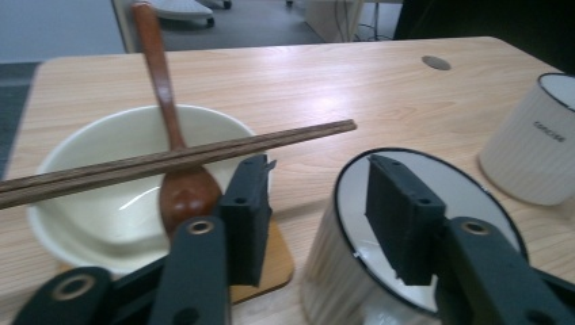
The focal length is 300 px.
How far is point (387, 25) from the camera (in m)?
1.869
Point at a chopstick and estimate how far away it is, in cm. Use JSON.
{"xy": [33, 188], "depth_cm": 13.2}
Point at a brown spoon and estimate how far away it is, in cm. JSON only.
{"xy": [190, 192], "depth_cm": 18.3}
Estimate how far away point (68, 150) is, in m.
0.165
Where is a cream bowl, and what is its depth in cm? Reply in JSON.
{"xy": [96, 226], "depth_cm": 17.7}
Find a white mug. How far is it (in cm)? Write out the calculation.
Pixel: (528, 152)
Edge pixels: (526, 95), (526, 201)
Size in the image = 201 - 95 = 106 px
Physical size ≈ 9.8 cm
Distance = focal length * physical size / size in the image = 300 * 9.8 / 106 = 27.7 cm
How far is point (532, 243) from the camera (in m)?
0.249
